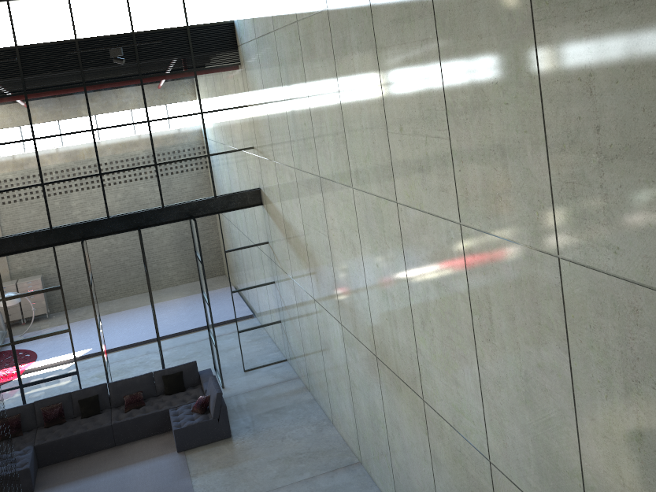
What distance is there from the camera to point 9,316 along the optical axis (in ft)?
44.5

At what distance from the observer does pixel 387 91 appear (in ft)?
23.3

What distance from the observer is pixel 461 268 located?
6.42 metres

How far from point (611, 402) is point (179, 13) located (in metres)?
11.4

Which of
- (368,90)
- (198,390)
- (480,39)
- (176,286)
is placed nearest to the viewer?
(480,39)

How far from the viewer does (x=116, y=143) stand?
13.5m

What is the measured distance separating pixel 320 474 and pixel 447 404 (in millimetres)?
4392

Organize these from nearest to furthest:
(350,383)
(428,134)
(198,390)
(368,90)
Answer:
(428,134), (368,90), (350,383), (198,390)

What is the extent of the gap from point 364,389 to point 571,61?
6.88 metres

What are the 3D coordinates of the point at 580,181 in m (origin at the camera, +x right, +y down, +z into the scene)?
(1.64, -0.42, 4.50)

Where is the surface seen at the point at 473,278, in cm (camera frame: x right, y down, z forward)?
(129, 28, 624)

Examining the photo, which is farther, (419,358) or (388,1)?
(419,358)

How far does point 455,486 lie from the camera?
25.5 ft

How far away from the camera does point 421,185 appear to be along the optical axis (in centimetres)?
683

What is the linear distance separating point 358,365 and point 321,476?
2.04 m

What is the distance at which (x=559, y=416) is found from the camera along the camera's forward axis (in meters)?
5.44

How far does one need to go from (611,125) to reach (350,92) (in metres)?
4.48

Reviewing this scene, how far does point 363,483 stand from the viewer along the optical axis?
1081 centimetres

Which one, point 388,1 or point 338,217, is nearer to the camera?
point 388,1

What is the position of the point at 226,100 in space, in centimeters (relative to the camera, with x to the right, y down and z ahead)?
(-210, -300, 1401)

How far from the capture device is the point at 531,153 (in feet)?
16.2

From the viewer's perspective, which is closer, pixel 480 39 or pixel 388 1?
pixel 480 39

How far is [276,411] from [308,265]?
3.12m
